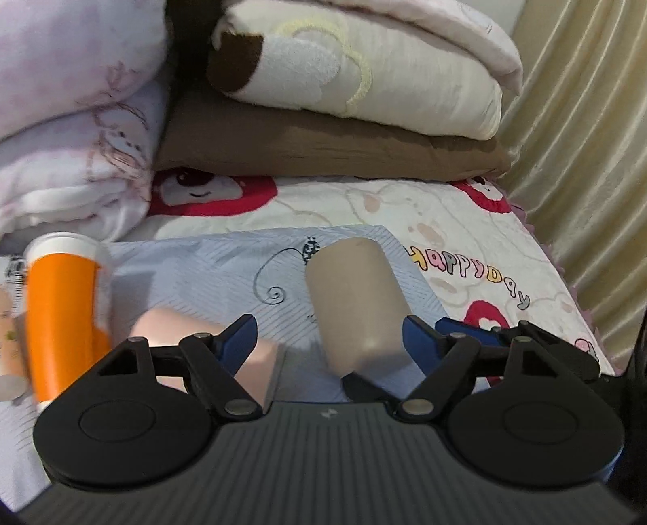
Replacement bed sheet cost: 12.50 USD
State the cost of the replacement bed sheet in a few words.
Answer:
12.50 USD
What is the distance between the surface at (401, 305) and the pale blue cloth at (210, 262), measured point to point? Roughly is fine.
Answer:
18 cm
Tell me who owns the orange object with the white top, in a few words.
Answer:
Can't tell from the photo.
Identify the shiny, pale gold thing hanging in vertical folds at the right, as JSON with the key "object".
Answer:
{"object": "curtain"}
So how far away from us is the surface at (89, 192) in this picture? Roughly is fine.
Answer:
21 cm
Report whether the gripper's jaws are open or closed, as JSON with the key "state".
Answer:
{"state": "open"}
